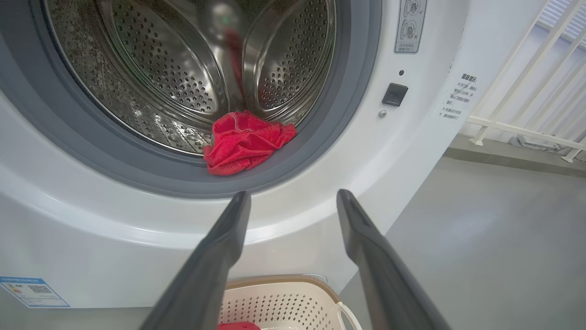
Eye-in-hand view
what is distance of the gasket at (323, 138) to the camera 0.245 m.
In three-dimensional space, how far apart are the gasket at (323, 138) and the spot at (282, 231)? 0.146 m.
I need to know: is the spot at (282, 231) over 0.2 m from the camera? Yes.
How much distance separates the camera from the spot at (495, 160)? 1.281 m.
How far does the spot at (52, 37) lie from the point of view of this shot? 0.200 m.
Which is closer: the spot at (492, 29), the spot at (274, 190)? The spot at (492, 29).
Measure the spot at (492, 29) to the spot at (114, 119), straight line. 0.406 m.
Now find how far the spot at (274, 190) is from the spot at (495, 160). 1.580 m.
